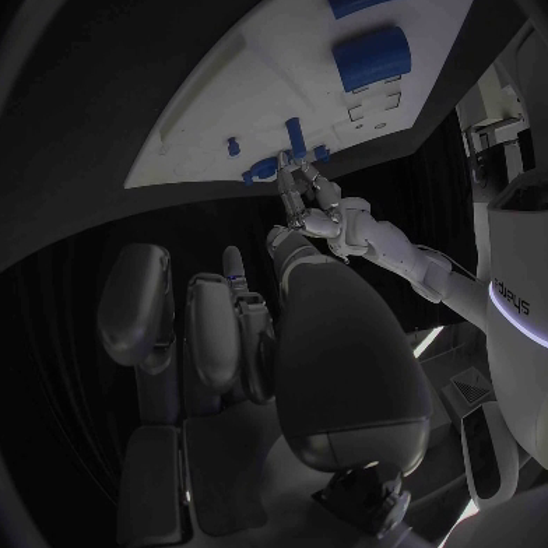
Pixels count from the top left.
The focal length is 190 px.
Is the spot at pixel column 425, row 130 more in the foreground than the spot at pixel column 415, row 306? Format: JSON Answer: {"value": true}
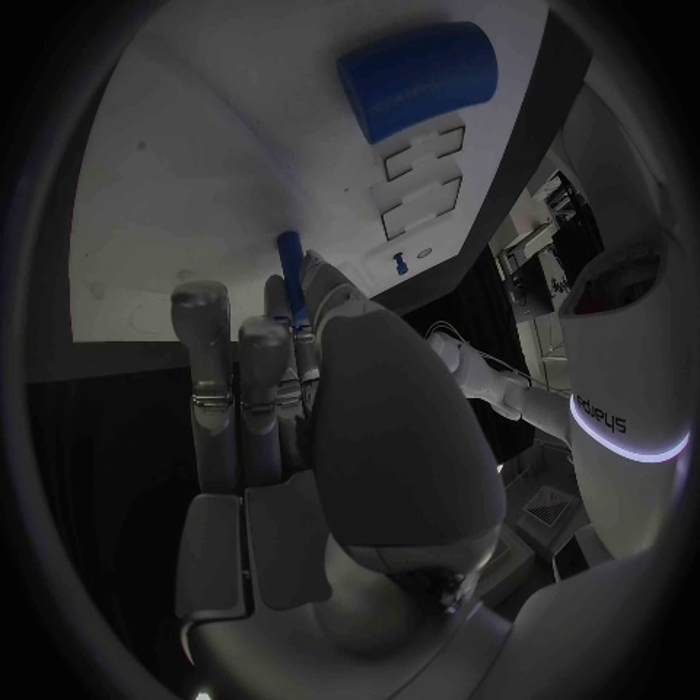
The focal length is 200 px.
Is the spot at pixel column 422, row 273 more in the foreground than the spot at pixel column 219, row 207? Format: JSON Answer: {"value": false}
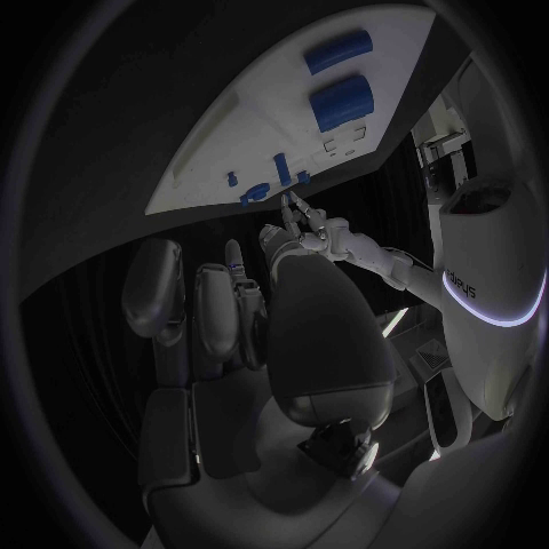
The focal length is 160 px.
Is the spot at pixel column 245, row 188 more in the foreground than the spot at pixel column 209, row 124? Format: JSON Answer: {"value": false}
